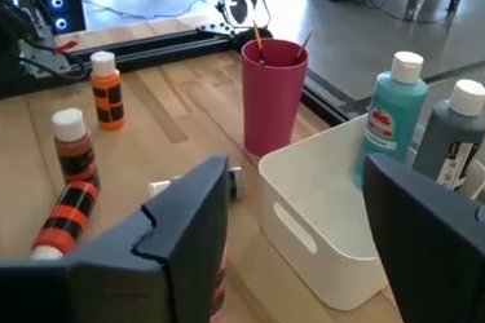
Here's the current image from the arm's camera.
### Quick one, camera's view: which side of the teal white-capped bottle at x=401, y=89 is closer to the gripper, left or right?
left

### If you counted objects on each side of the photo's vertical midline, which side's count, left or right, would include the teal white-capped bottle at x=401, y=89?
right

### Turn this photo upside down. Is the white cap at x=467, y=100 then to the left or right of the gripper?
left

